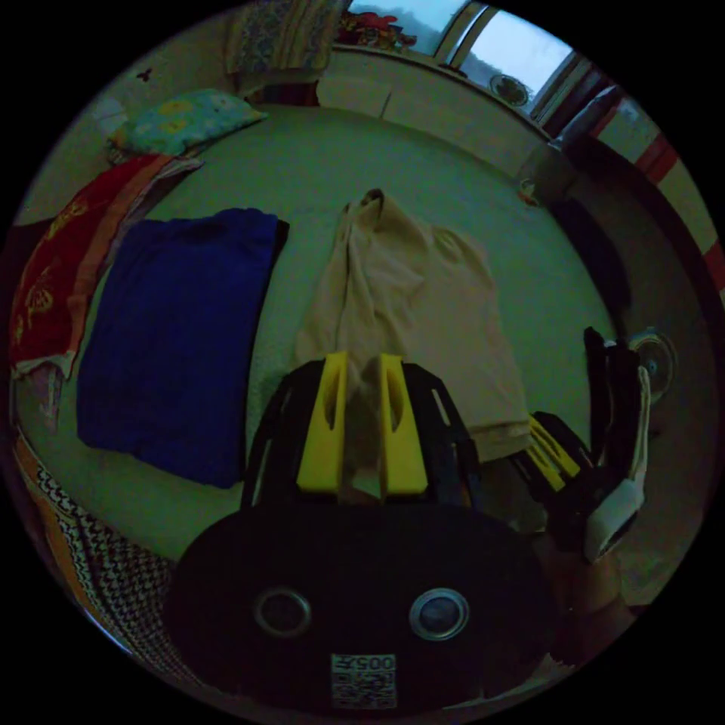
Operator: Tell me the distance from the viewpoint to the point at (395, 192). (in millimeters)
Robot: Roughly 552 millimeters
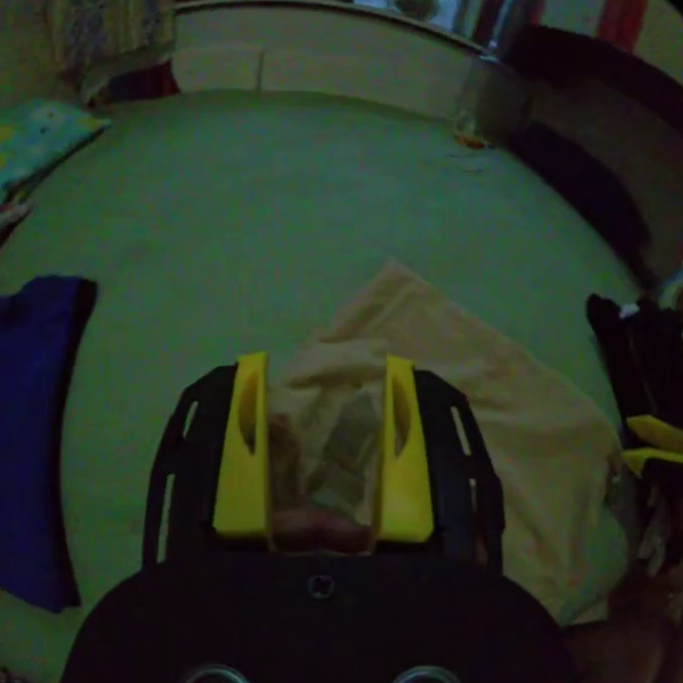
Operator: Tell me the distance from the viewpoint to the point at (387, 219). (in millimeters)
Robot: Roughly 628 millimeters
